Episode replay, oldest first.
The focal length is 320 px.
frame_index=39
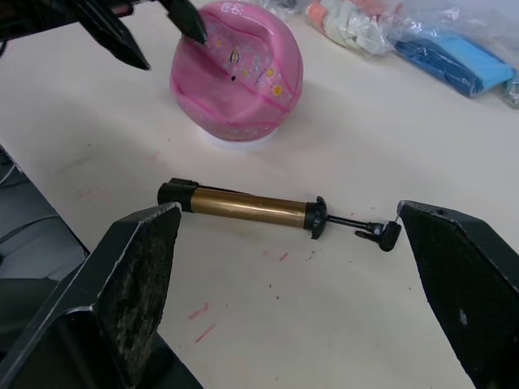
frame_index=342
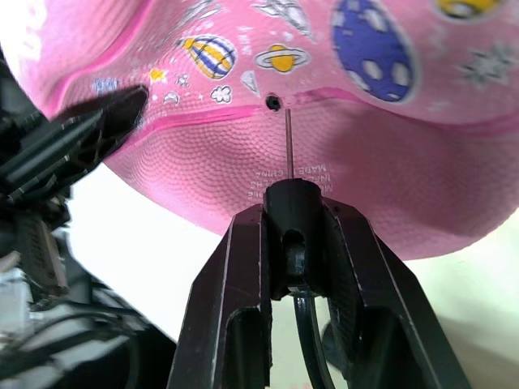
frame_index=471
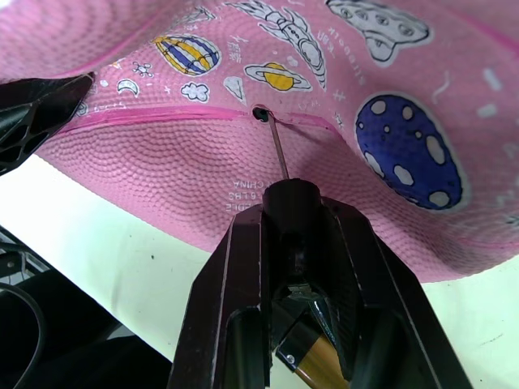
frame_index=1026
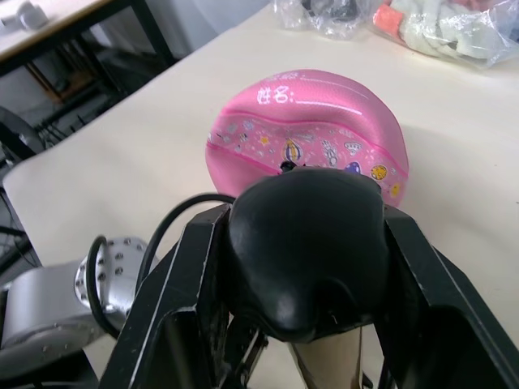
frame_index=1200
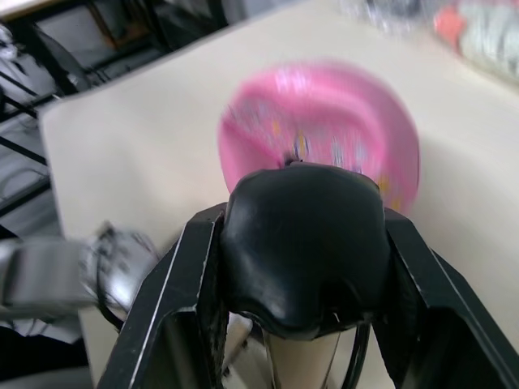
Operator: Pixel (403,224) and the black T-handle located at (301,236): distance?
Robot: 1.1 inches
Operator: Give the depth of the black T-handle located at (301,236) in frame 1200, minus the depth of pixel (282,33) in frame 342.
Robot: -1.3 inches
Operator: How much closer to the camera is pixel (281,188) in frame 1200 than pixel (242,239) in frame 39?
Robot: 10.4 inches
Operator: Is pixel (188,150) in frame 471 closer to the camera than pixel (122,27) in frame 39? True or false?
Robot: true
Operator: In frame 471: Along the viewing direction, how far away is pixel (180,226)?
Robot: 4.8 inches
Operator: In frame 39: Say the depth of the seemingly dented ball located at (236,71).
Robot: 15.4 inches
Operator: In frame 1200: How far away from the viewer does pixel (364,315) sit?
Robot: 2.4 inches
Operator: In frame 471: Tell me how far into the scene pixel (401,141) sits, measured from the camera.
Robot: 2.5 inches
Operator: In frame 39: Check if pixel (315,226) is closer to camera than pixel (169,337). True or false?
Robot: false
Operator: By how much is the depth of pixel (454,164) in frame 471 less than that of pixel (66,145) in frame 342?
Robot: 2.5 inches
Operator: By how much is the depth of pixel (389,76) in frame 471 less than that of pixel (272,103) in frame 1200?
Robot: 8.3 inches
